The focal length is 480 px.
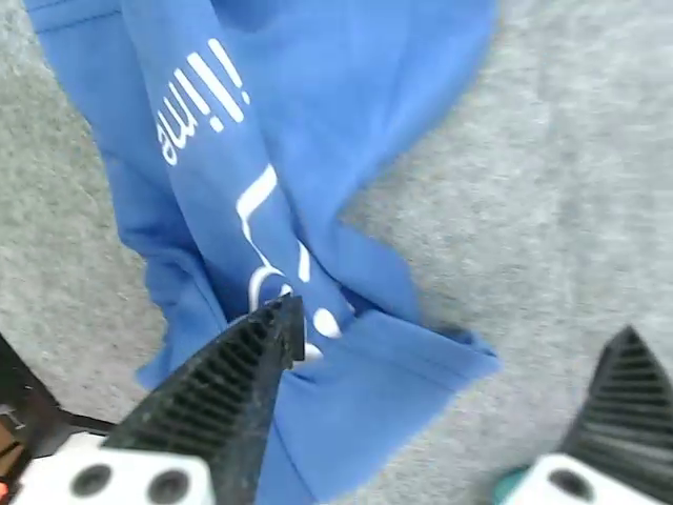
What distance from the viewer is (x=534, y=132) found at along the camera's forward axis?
16.9 centimetres

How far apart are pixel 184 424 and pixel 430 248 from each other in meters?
0.131

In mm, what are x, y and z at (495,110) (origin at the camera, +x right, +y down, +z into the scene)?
(57, -47, 165)

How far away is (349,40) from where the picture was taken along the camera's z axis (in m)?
0.155

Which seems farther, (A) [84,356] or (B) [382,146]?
(A) [84,356]

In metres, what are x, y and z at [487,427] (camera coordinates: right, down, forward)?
(0.080, 0.092, 0.245)

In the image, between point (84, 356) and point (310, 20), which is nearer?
point (310, 20)

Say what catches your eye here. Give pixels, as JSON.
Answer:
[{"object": "blue shirt", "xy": [264, 158]}]

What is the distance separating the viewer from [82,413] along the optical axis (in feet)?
0.845

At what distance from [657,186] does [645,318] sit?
63 millimetres

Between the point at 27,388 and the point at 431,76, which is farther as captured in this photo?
the point at 27,388

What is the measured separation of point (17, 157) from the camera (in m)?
0.184

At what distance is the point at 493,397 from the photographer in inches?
9.22

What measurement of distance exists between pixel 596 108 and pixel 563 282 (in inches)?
2.82

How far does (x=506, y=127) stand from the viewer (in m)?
0.168

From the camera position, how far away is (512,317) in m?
0.209

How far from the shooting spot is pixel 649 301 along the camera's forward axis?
0.202 m

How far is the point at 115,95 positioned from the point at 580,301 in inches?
7.90
